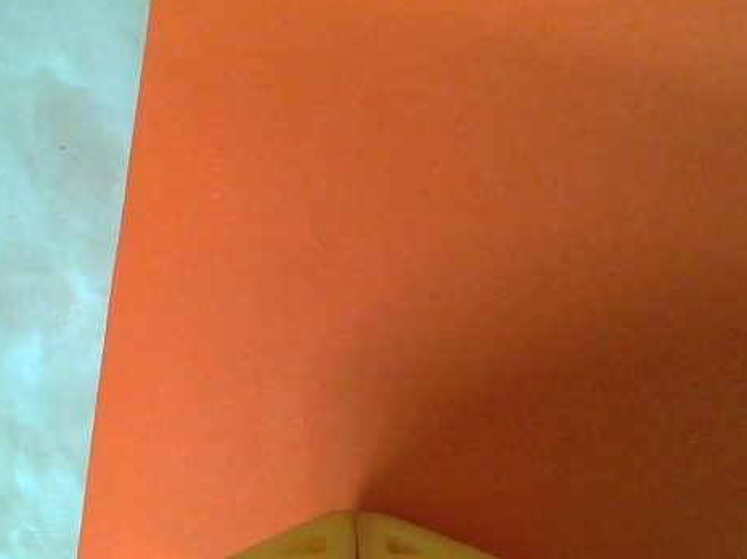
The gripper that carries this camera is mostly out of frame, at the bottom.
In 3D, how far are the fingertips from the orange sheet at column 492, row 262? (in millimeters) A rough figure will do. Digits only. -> 47
